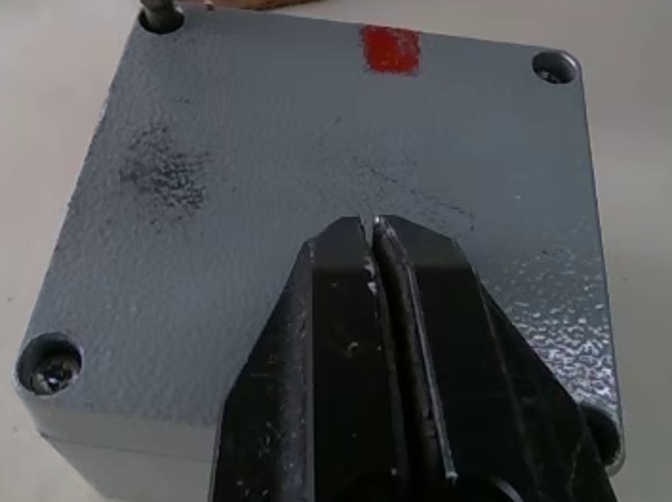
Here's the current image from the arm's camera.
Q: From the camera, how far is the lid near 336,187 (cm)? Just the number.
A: 11.0
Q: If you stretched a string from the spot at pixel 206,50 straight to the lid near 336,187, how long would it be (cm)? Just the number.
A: 3.7
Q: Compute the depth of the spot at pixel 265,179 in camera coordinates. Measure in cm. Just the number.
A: 11.0
